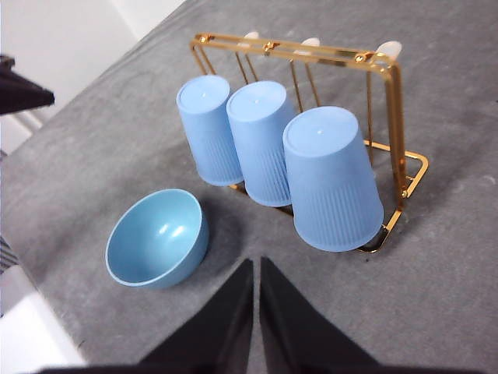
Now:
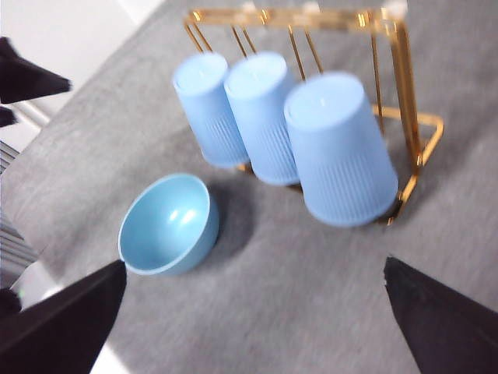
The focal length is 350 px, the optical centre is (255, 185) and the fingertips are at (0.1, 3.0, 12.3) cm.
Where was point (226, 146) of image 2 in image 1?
[222, 165]
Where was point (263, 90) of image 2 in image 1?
[262, 115]
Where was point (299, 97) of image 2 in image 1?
[296, 124]
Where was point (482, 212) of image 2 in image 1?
[460, 248]
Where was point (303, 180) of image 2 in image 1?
[295, 204]
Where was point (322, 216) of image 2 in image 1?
[310, 241]
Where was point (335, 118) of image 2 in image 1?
[330, 147]
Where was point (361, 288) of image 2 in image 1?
[342, 315]
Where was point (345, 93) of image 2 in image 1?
[340, 125]
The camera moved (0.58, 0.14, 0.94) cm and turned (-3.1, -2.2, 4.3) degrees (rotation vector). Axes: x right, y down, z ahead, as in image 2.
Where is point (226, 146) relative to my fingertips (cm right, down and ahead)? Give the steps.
Match in image 1: (222, 165)
Lens distortion: small
Corrected for the turn = (222, 165) rotated by (3.1, 2.2, -4.3) degrees = (233, 148)
Shift in x = 233 - 226 = 7 px, too small to triangulate
Depth by eye ≈ 37.5 cm
Right of the camera = (x - centre x) × depth / focal length = (226 - 255) × 37.5 / 350 = -3.1 cm
Down from the camera = (y - centre y) × depth / focal length = (146 - 185) × 37.5 / 350 = -4.2 cm
From the fingertips = (right, down, depth) - fingertips = (-3.1, -4.2, 37.5) - (0.1, 3.0, 12.3) = (-3.2, -7.2, 25.2) cm
Between the fingers? no
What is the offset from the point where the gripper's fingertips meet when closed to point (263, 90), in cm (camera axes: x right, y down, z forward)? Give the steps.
Match in image 1: (262, 115)
Lens distortion: small
Corrected for the turn = (262, 115) rotated by (3.1, 2.2, -4.3) degrees = (270, 94)
Shift in x = 270 - 263 = 7 px, too small to triangulate
Depth by eye ≈ 27.9 cm
Right of the camera = (x - centre x) × depth / focal length = (263 - 255) × 27.9 / 350 = 0.6 cm
Down from the camera = (y - centre y) × depth / focal length = (90 - 185) × 27.9 / 350 = -7.6 cm
From the fingertips = (right, down, depth) - fingertips = (0.6, -7.6, 27.9) - (0.1, 3.0, 12.3) = (0.5, -10.6, 15.6) cm
Between the fingers? no
